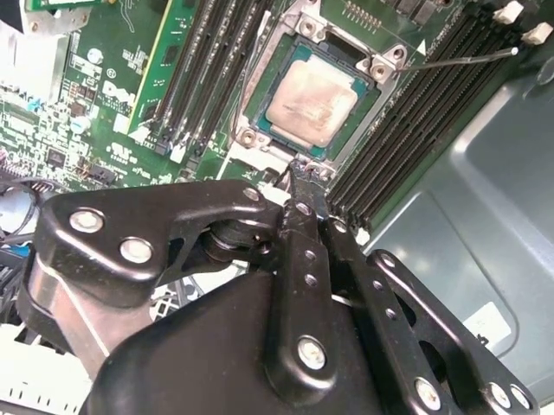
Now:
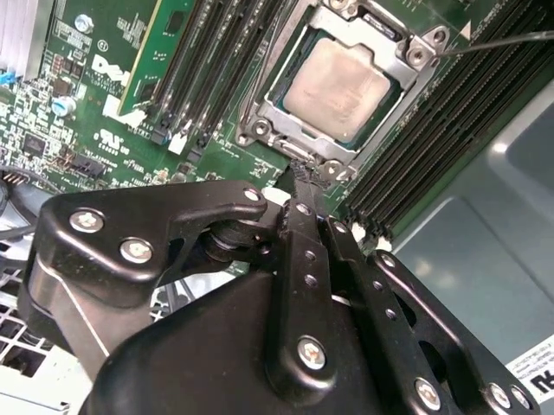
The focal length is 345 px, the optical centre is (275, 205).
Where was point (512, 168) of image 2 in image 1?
[470, 166]
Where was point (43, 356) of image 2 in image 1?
hidden
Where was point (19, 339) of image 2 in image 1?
hidden
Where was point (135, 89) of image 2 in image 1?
[140, 111]
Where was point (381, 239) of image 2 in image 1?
[360, 230]
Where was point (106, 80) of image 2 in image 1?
[115, 102]
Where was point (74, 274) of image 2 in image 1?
on the gripper
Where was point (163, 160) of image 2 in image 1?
[166, 167]
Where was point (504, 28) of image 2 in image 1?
[454, 45]
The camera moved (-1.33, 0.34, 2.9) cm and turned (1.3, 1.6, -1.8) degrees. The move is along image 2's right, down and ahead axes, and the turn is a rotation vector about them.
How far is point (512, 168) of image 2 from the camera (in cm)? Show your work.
Same point in image 1: (470, 166)
Lens distortion: small
Without the rotation = (470, 166) rotated by (-1.3, -1.6, 1.8) degrees = (458, 180)
Disparity in x = 458 - 512 = -54 px
Pixels from centre = 458 - 275 = 183 px
Depth = (focal length * move right - pixels from centre * move ahead) / disparity = (345 * (-1.33) - 183 * 2.9) / (-54) = (-458.85 - 530.7) / (-54) = -989.55 / (-54) = 18.3 cm
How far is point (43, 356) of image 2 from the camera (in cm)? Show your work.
Same point in image 1: hidden, so can't triangulate
Depth ≈ 20.2 cm
